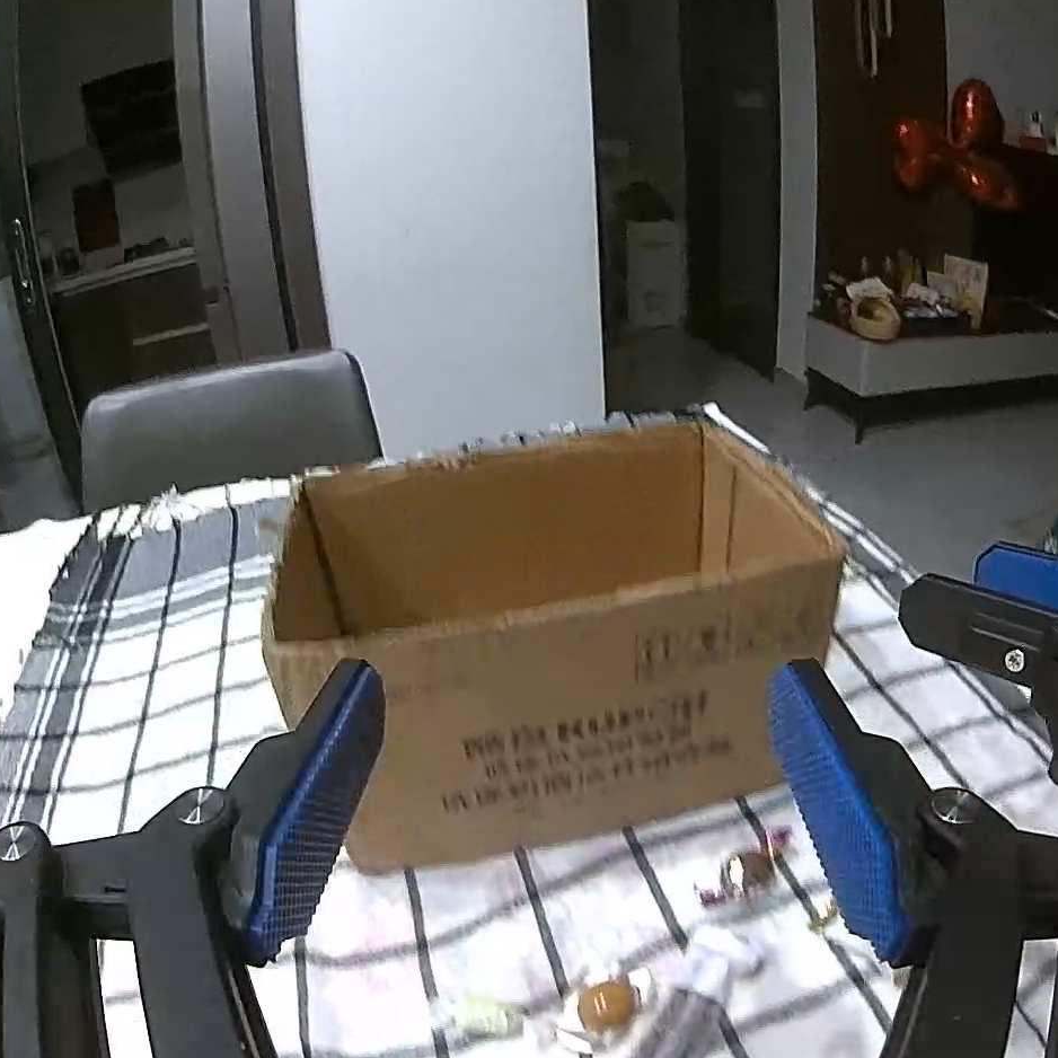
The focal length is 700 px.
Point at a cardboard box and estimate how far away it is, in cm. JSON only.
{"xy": [574, 617], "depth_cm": 24.2}
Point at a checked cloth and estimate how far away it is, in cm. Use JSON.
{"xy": [142, 698], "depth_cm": 40.2}
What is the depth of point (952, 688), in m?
0.381
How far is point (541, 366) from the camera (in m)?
1.539
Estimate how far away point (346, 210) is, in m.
1.264
